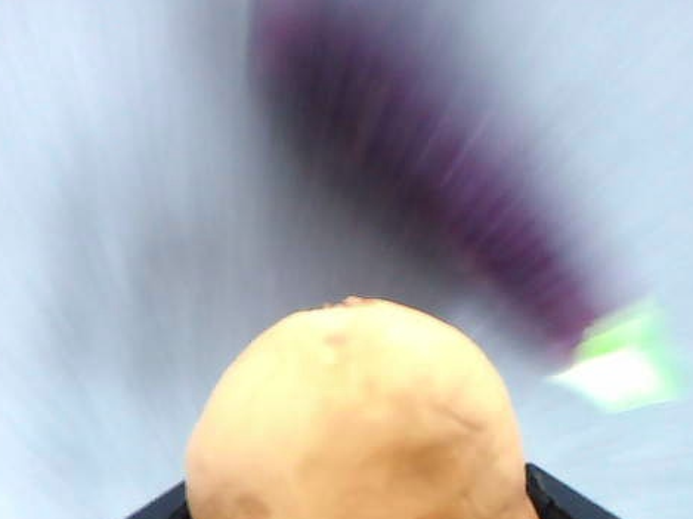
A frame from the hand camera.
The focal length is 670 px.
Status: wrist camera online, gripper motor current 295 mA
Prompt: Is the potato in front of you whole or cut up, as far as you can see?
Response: It looks whole

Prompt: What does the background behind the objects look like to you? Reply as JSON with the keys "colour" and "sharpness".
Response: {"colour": "pale blue-grey", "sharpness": "blurry"}

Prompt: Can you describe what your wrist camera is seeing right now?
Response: A pale yellow-brown potato fills the bottom centre of the view, with dark parts of my gripper just visible on either side of it. Behind it is a blurry, long dark purple object with a bright green and white end, against a pale blue-grey background.

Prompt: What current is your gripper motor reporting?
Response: 295 mA

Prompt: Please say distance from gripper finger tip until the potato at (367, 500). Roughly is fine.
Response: 4 centimeters

